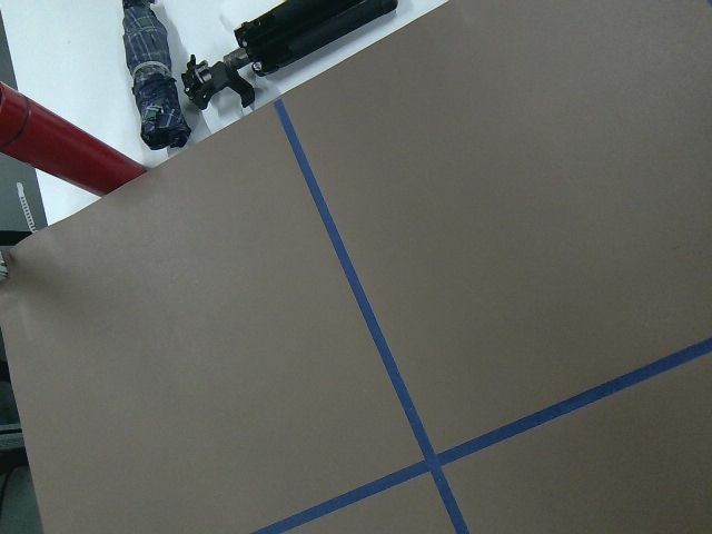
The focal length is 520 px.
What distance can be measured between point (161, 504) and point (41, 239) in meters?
0.334

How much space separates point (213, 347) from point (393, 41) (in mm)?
363

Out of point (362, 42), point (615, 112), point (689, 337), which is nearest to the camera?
point (689, 337)

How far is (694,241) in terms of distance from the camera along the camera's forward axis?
425 mm

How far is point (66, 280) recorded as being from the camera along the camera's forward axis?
583mm

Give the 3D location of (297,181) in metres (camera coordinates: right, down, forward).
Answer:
(-0.061, -0.091, 0.533)

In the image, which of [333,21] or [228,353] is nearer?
[228,353]

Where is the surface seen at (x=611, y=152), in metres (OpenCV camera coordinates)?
(0.225, -0.103, 0.456)

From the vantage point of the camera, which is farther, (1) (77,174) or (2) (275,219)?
(1) (77,174)

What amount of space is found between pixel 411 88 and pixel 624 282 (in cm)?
27.1

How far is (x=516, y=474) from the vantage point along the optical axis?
426mm

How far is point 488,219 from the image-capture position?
47.3 centimetres

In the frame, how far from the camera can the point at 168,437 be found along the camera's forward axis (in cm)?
51.3

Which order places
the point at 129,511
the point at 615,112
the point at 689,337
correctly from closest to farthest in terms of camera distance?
the point at 689,337 < the point at 615,112 < the point at 129,511

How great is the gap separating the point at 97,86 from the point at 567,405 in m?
0.737

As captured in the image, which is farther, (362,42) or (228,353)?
(362,42)

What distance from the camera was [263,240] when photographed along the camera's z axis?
1.737 ft

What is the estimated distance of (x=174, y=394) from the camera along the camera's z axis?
1.709ft

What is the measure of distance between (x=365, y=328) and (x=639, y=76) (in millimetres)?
336

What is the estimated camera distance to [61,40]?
0.785m

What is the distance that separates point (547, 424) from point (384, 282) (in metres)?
0.186

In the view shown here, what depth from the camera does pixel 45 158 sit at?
0.554 meters

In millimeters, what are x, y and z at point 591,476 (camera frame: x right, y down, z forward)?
(187, 165, 412)
